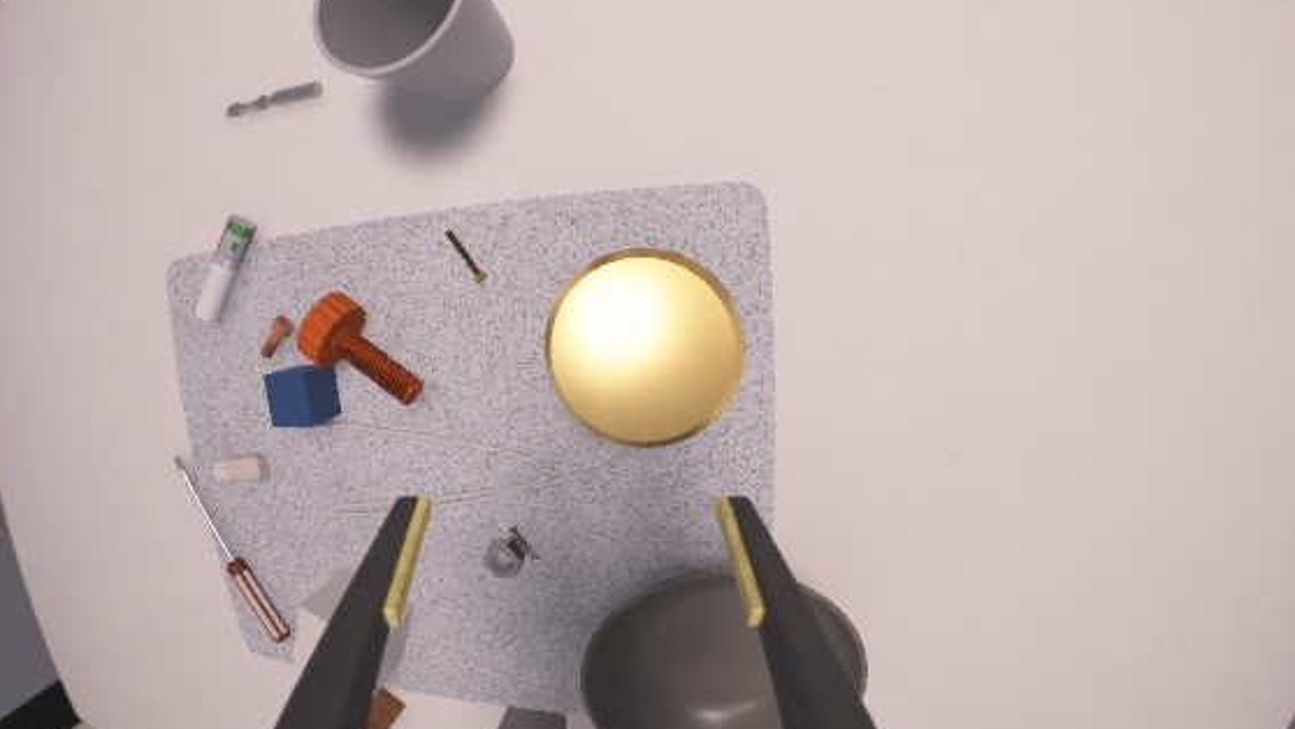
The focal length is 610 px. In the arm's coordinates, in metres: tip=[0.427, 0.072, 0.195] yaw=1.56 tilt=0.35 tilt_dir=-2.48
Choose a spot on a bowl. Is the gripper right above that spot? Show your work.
Bowl: at (697, 681)
Where the gripper would land: (644, 378)
Offset right in the image ≈ 0.034 m
Offset up in the image ≈ -0.179 m
Image right, in the arm's axes = (cos(yaw), sin(yaw)) = (cos(1.56), sin(1.56)) = (0.011, 1.000)
Image up, in the arm's axes = (-sin(yaw), cos(yaw)) = (-1.000, 0.011)
Move = offset right * image right + offset up * image up = 0.034 * (0.011, 1.000) + (-0.179) * (-1.000, 0.011) = (0.179, 0.032) m
Goal = tip + move = (0.427, 0.072) + (0.179, 0.032) = (0.606, 0.104) m
Distance to move = sqrt(0.179^2 + 0.032^2) = 0.182 m
Lined up (within 0.02 m)? 0.182 >= 0.02, so no
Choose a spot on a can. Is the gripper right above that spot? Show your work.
Can: at (644, 347)
Where the gripper would land: (644, 378)
Offset right in the image ≈ 0.000 m
Offset up in the image ≈ 0.013 m
Image right, in the arm's axes = (cos(yaw), sin(yaw)) = (cos(1.56), sin(1.56)) = (0.011, 1.000)
Image up, in the arm's axes = (-sin(yaw), cos(yaw)) = (-1.000, 0.011)
Move = offset right * image right + offset up * image up = 0.000 * (0.011, 1.000) + 0.013 * (-1.000, 0.011) = (-0.013, 0.000) m
Goal = tip + move = (0.427, 0.072) + (-0.013, 0.000) = (0.414, 0.072) m
Distance to move = sqrt((-0.013)^2 + 0.000^2) = 0.013 m
Lined up (within 0.02 m)? 0.013 < 0.02, so yes
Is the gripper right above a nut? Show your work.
Nut: at (497, 563)
Where the gripper would land: (644, 378)
Offset right in the image ≈ -0.079 m
Offset up in the image ≈ -0.112 m
Image right, in the arm's axes = (cos(yaw), sin(yaw)) = (cos(1.56), sin(1.56)) = (0.011, 1.000)
Image up, in the arm's axes = (-sin(yaw), cos(yaw)) = (-1.000, 0.011)
Move = offset right * image right + offset up * image up = -0.079 * (0.011, 1.000) + (-0.112) * (-1.000, 0.011) = (0.111, -0.080) m
Goal = tip + move = (0.427, 0.072) + (0.111, -0.080) = (0.538, -0.008) m
Distance to move = sqrt(0.111^2 + (-0.080)^2) = 0.137 m
Lined up (within 0.02 m)? 0.137 >= 0.02, so no
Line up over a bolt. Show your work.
Bolt: at (467, 258)
Where the gripper would land: (644, 378)
Offset right in the image ≈ -0.090 m
Offset up in the image ≈ 0.049 m
Image right, in the arm's axes = (cos(yaw), sin(yaw)) = (cos(1.56), sin(1.56)) = (0.011, 1.000)
Image up, in the arm's axes = (-sin(yaw), cos(yaw)) = (-1.000, 0.011)
Move = offset right * image right + offset up * image up = -0.090 * (0.011, 1.000) + 0.049 * (-1.000, 0.011) = (-0.050, -0.089) m
Goal = tip + move = (0.427, 0.072) + (-0.050, -0.089) = (0.377, -0.017) m
Distance to move = sqrt((-0.050)^2 + (-0.089)^2) = 0.102 m
Lined up to begin with (within 0.02 m)? 0.102 >= 0.02, so no
